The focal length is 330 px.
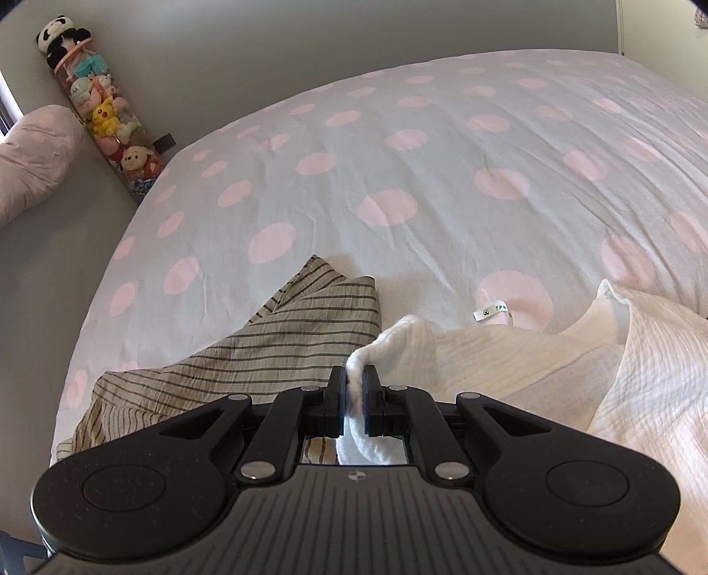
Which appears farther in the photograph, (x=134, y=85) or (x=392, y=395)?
(x=134, y=85)

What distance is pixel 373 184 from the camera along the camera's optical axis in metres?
0.421

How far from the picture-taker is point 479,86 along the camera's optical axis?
0.576 meters

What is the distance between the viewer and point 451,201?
0.365m

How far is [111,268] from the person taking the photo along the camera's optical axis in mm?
532

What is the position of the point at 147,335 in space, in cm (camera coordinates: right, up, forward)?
(-28.6, -5.7, 37.3)

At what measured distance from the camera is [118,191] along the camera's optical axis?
1363 mm

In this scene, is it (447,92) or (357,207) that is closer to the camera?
(357,207)

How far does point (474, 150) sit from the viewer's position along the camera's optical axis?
0.420m

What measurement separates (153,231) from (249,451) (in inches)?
25.24

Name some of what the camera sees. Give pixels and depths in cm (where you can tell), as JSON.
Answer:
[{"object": "white crinkled garment", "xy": [509, 354]}, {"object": "polka-dot bedsheet", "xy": [443, 155], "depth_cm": 42.8}, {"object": "striped cloth", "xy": [288, 340]}]

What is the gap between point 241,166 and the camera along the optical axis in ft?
1.919

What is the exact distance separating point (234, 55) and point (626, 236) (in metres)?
1.679

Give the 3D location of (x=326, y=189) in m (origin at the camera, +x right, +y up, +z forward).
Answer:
(-0.045, 0.146, 0.442)

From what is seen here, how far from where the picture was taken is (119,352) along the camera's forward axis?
1.219 ft

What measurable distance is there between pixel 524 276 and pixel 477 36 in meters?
1.662

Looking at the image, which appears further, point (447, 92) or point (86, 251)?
point (86, 251)

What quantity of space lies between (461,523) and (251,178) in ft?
1.920
